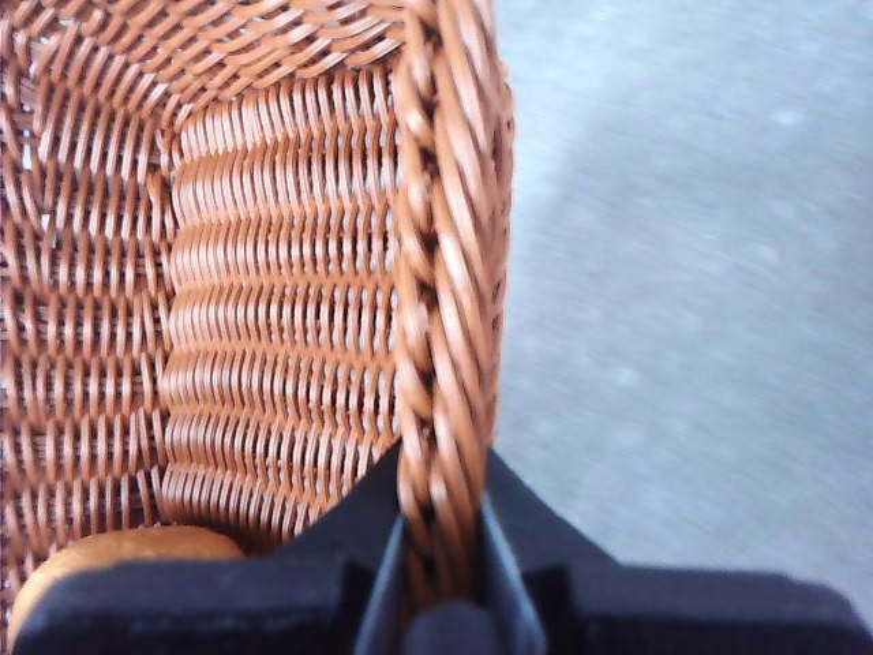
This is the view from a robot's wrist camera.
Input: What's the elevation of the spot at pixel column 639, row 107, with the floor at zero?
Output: Measured up from the floor, the spot at pixel column 639, row 107 is at 0mm.
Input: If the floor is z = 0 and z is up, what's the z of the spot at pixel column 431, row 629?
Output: Relative to the floor, the height of the spot at pixel column 431, row 629 is 280mm.
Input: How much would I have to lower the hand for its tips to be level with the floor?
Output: The fingertips are 231mm off the floor.
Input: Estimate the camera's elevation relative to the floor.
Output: The lens's height over the floor is 356mm.
